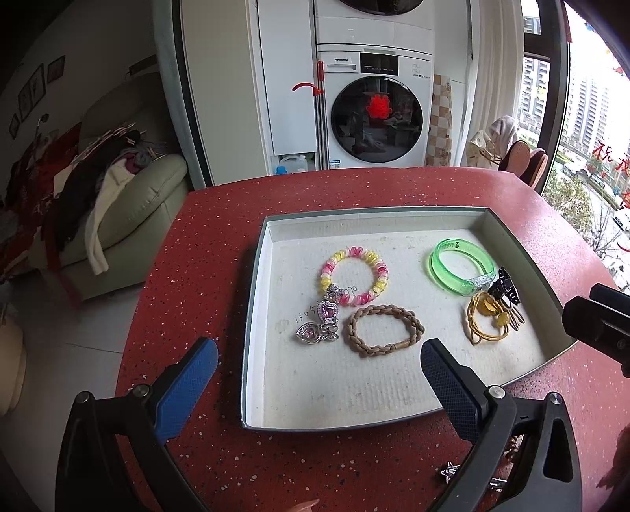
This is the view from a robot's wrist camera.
The camera sees pixel (x=406, y=203) at a depth of 13 inches.
The photo places pixel (x=264, y=383) at a depth of 7 inches.
With pixel (x=299, y=201) set to zero depth, pixel (x=430, y=78) sits at 20 inches.
Looking through the camera, pixel (x=400, y=79) is about 35 inches away.
The z-distance from the camera to pixel (x=131, y=280) is 33 inches.
The estimated distance from pixel (x=264, y=383) to pixel (x=430, y=78) is 56 inches.
The distance of pixel (x=406, y=203) from pixel (x=299, y=201) is about 6 inches.
